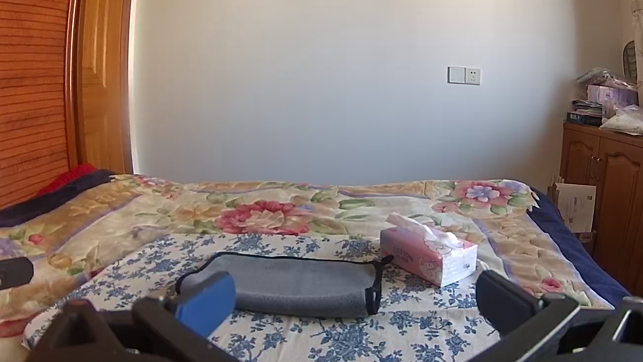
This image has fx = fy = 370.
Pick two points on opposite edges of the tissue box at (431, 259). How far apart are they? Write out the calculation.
Real size ≈ 17.0 cm
Edge pixels: (380, 249), (475, 268)
Apparent size = √((475 - 380)² + (268 - 249)²) = 97 px
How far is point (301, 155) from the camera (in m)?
1.911
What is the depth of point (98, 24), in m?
1.486
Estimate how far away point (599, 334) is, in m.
0.064
